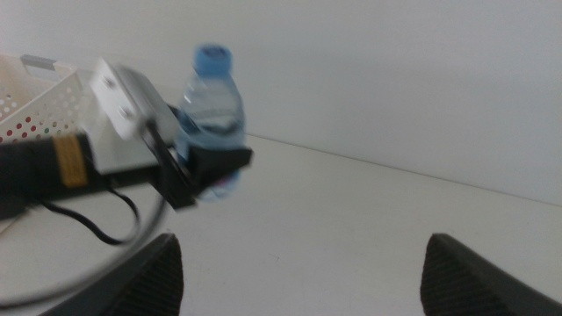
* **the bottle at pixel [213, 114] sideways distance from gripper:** 6 centimeters to the left
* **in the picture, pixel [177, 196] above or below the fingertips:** above
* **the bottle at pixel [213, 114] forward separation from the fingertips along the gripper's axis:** 21 centimeters
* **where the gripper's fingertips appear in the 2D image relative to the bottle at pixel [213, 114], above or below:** below
